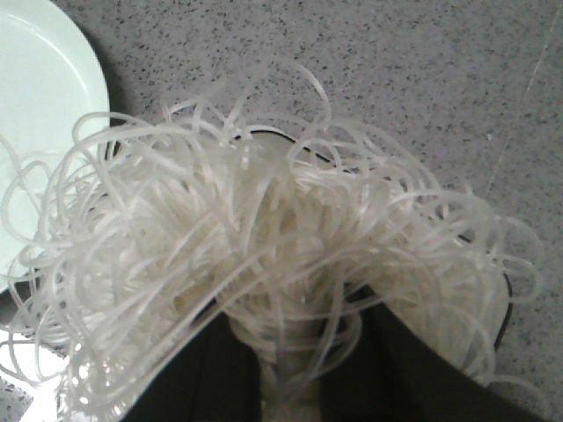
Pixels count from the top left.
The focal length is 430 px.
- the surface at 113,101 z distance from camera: 223 millimetres
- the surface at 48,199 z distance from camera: 188 millimetres
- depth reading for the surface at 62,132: 208 millimetres
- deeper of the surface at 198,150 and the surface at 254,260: The surface at 198,150
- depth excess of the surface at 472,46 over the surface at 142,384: 159 millimetres
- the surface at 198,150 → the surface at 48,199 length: 102 millimetres
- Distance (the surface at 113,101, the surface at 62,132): 30 millimetres
